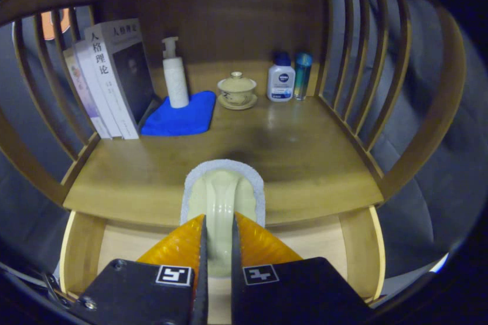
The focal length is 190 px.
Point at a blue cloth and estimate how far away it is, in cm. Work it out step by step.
Pixel: (186, 121)
Edges: (146, 121), (213, 110)
Span in the image = sqrt((213 - 146)**2 + (121 - 110)**2) = 68 px
Physical span ~ 14.1 cm
Distance from the camera = focal length * physical span / span in the image = 190 * 14.1 / 68 = 39.4 cm
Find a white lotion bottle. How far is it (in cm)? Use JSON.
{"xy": [279, 71], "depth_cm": 37.6}
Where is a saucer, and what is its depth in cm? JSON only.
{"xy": [248, 105], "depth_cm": 40.2}
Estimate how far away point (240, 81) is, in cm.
38.0
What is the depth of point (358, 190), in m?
0.218
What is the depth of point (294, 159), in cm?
28.6
